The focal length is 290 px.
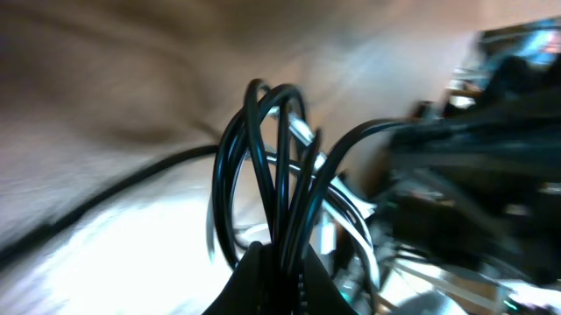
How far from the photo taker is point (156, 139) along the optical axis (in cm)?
18.8

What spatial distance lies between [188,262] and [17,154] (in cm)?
12.6

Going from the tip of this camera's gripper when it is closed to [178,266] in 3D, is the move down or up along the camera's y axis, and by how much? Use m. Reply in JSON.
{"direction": "down", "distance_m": 0.047}

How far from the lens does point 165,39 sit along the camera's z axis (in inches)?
7.24

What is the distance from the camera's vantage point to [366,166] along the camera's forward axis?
373 mm

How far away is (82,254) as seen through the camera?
0.548 ft

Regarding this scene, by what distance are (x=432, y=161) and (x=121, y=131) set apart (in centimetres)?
17.4

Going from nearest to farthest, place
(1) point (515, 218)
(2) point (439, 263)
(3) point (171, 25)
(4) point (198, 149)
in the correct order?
(1) point (515, 218)
(3) point (171, 25)
(4) point (198, 149)
(2) point (439, 263)

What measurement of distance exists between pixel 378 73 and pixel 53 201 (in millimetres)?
350

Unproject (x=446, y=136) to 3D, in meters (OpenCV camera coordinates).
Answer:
(0.073, -0.010, 0.126)

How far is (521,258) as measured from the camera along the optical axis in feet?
0.45

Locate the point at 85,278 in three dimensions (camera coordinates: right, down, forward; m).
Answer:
(-0.119, 0.073, 0.170)

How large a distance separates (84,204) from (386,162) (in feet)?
1.18

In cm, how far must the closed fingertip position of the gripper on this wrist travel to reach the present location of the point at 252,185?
15.5

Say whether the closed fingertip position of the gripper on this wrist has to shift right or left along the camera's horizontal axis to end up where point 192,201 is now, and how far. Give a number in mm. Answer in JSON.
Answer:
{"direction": "left", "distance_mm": 66}

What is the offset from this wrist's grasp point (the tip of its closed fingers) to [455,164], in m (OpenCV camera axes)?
(0.077, -0.031, 0.029)

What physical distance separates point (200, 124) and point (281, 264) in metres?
0.15

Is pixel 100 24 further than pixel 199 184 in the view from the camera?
No

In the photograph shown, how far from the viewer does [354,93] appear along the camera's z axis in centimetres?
33.4

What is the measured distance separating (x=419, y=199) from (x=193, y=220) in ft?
0.90

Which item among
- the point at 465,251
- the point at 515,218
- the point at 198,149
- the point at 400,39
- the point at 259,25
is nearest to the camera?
the point at 515,218

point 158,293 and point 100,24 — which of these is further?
point 158,293

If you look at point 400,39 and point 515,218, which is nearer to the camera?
point 515,218

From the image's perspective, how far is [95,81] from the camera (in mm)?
161

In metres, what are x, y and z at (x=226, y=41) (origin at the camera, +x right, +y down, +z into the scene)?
(-0.042, -0.088, 0.214)

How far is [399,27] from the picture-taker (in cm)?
38.7

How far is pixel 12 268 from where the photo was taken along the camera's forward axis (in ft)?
0.48
